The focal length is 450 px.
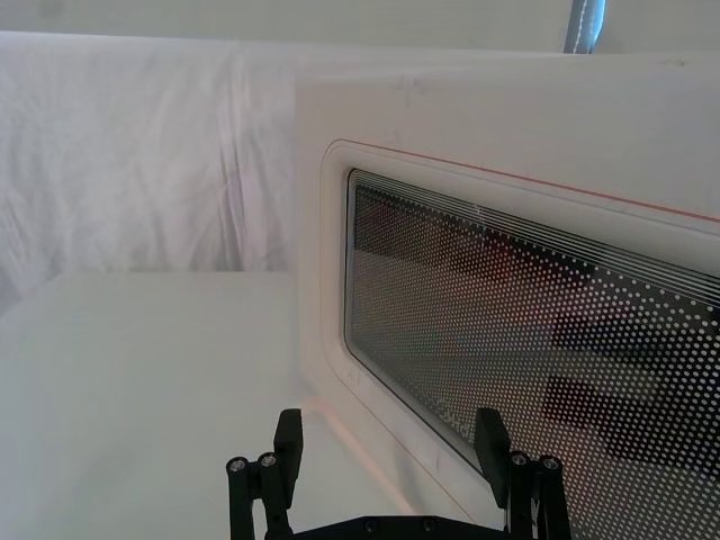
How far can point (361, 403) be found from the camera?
0.301 m

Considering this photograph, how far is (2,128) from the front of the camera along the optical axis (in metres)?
0.594

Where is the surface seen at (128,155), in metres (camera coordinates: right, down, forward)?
(-0.329, -0.161, 0.620)

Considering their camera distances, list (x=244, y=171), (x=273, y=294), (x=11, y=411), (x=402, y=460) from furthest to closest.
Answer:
1. (x=244, y=171)
2. (x=273, y=294)
3. (x=11, y=411)
4. (x=402, y=460)

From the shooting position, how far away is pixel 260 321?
49.8cm

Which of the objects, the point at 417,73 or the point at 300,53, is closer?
the point at 417,73

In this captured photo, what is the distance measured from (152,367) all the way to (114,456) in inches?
4.29

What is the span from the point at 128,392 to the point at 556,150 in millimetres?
381

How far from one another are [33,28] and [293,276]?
669 mm

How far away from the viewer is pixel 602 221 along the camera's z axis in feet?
0.510

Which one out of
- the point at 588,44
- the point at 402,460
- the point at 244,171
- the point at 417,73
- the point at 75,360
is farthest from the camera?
the point at 588,44

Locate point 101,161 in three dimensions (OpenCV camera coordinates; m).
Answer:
(-0.366, -0.153, 0.619)

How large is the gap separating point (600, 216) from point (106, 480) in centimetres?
33.1

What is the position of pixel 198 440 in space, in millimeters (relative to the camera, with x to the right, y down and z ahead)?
(-123, 127, 331)

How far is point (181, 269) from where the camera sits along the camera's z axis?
679mm

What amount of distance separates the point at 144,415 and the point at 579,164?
356 millimetres

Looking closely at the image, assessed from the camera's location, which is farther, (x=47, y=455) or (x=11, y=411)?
(x=11, y=411)

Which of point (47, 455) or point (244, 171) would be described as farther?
point (244, 171)

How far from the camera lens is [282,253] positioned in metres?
0.691

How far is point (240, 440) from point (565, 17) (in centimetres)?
94.2

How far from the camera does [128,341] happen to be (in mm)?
452

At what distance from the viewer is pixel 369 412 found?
29.4 centimetres

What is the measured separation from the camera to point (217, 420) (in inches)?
13.84
